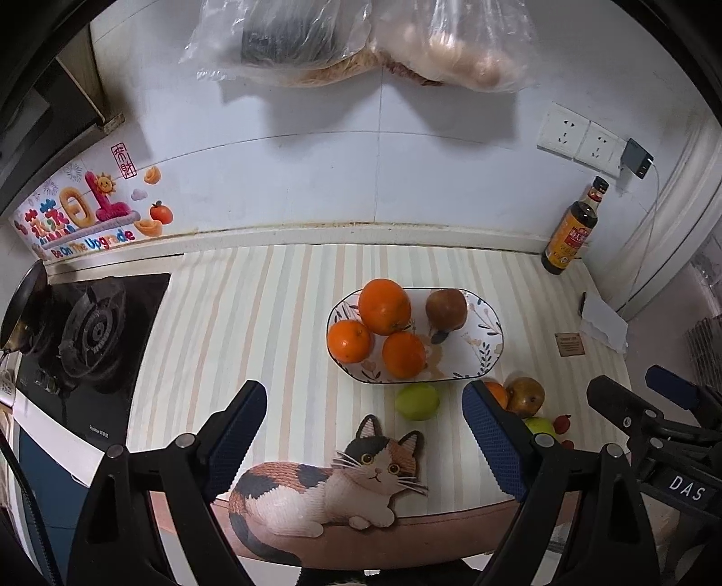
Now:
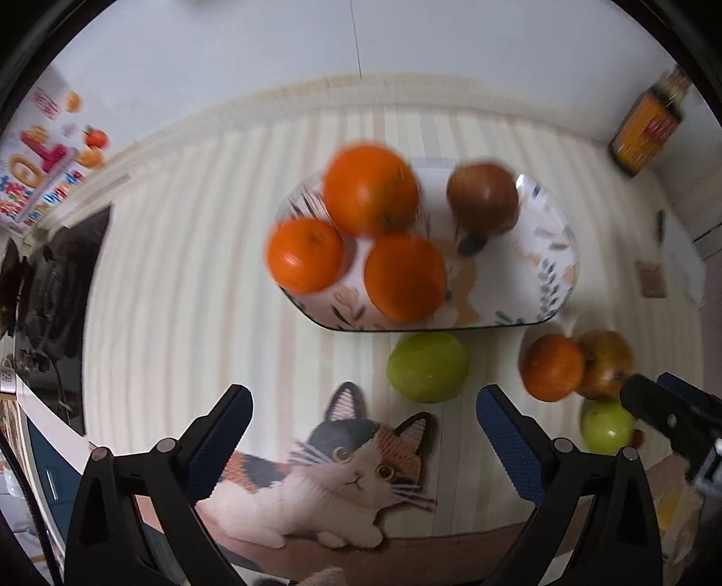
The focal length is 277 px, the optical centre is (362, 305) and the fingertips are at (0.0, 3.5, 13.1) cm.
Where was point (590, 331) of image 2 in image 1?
[515, 379]
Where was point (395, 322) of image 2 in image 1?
[398, 378]
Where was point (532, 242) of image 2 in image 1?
[476, 332]
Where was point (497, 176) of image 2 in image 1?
[454, 297]
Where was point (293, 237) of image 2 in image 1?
[347, 331]
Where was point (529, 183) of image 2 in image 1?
[474, 297]
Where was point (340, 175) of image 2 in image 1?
[370, 299]
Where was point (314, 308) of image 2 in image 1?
[353, 371]
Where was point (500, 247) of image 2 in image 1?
[455, 337]
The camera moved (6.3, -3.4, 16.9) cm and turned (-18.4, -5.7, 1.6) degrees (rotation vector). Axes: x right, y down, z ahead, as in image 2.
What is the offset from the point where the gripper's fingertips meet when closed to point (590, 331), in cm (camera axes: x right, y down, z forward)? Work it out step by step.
Match in image 1: (515, 379)
Lens distortion: too large to triangulate
Estimated depth ≈ 18.4 cm
Right of the camera ≈ 20.3 cm
Down from the camera ≈ 2.3 cm
Offset = (right, down, depth) - fingertips = (20.3, 2.3, 18.4) - (0.0, 3.5, 13.1) = (20.3, -1.2, 5.3) cm
Between the fingers? no
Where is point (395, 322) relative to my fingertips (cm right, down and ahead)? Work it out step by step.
Match in image 1: (398, 378)
Lens distortion: too large to triangulate
Estimated depth ≈ 20.0 cm
Right of the camera = (x - centre x) × depth / focal length = (395 - 362) × 20.0 / 277 = 2.4 cm
Down from the camera = (y - centre y) × depth / focal length = (322 - 305) × 20.0 / 277 = 1.2 cm
Offset = (right, down, depth) - fingertips = (2.4, 1.2, 20.0) - (0.0, 3.5, 13.1) = (2.4, -2.3, 6.9) cm
Between the fingers? no
